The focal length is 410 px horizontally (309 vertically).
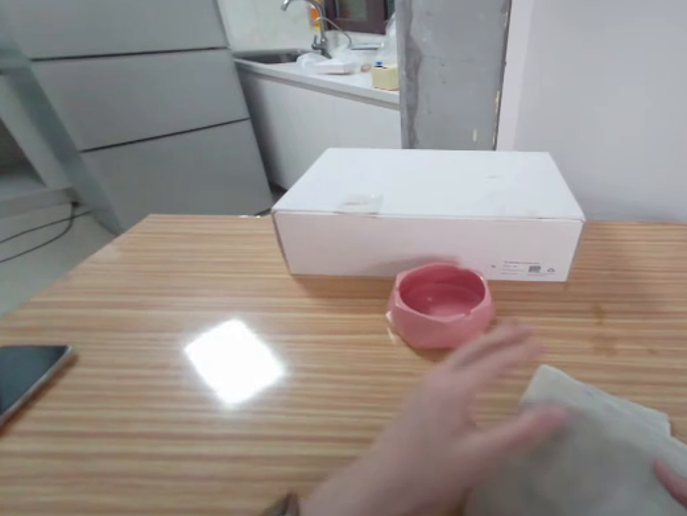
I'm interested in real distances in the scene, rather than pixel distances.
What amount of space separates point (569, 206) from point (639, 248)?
0.195 meters

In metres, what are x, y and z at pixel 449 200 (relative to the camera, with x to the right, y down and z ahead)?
(0.121, -0.084, 0.459)

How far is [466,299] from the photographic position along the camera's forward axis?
1.566 feet

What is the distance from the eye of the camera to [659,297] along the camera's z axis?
0.441m

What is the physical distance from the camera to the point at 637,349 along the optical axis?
39.7 centimetres

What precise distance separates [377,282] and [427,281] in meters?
0.091

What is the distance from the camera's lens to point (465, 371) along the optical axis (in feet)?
0.941

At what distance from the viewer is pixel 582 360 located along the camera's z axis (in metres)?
0.400

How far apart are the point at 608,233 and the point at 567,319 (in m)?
0.216

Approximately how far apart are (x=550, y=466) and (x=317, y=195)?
0.382 metres

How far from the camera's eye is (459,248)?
1.540ft

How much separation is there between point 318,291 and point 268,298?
0.058 metres

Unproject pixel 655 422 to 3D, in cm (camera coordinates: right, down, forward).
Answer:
(24.9, 17.5, 33.3)

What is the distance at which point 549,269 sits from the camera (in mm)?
470

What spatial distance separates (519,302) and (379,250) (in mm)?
178

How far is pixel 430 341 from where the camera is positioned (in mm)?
428

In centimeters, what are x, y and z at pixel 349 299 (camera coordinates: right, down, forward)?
(1.2, 6.1, 53.6)

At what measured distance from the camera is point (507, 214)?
0.422 meters
